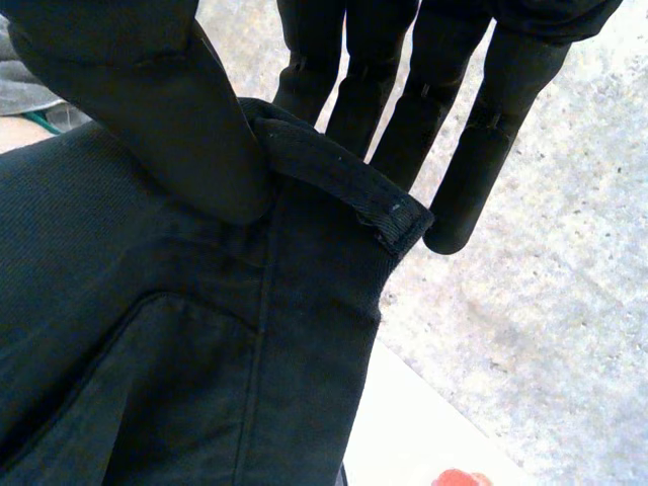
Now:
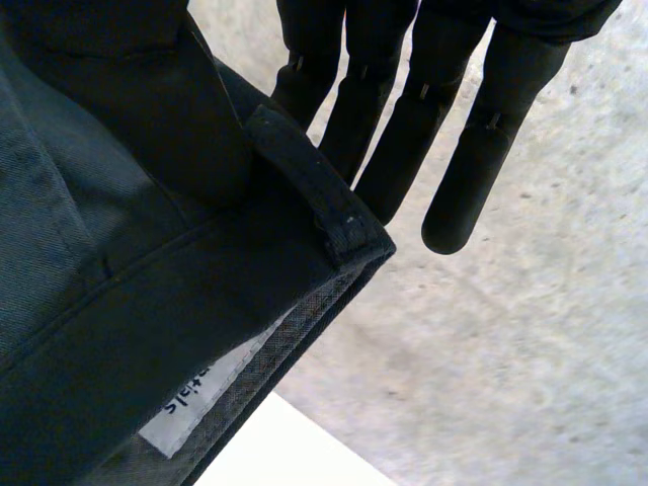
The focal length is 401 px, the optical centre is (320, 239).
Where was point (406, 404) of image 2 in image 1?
[509, 375]
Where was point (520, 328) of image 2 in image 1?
[635, 323]
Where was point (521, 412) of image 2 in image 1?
[627, 401]
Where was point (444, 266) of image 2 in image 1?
[560, 257]
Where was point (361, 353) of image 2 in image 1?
[471, 326]
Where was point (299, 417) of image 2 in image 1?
[410, 372]
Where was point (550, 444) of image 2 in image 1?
out of view
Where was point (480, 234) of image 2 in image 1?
[602, 230]
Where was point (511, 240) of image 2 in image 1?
[636, 238]
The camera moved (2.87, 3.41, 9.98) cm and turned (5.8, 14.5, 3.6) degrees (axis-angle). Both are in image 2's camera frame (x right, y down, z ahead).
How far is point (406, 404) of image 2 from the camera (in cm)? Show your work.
Same point in image 1: (509, 375)
Lens distortion: small
Without the rotation = (509, 375) rotated by (-5.8, -14.5, -3.6) degrees = (409, 400)
Parallax in y = 400 - 404 = -4 px, too small to triangulate
Depth ≈ 57.4 cm
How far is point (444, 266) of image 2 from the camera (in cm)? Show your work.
Same point in image 1: (560, 257)
Lens distortion: small
Without the rotation = (560, 257) rotated by (-5.8, -14.5, -3.6) degrees = (441, 283)
Parallax in y = 283 - 266 = 17 px
Pixels from centre = 283 - 239 = 44 px
Depth = (focal length * move down - pixels from centre * move ahead) / parallax = (401 * 3.41 - 44 * 9.98) / 17 = (1367.41 - 439.12) / 17 = 928.29 / 17 = 54.6 cm
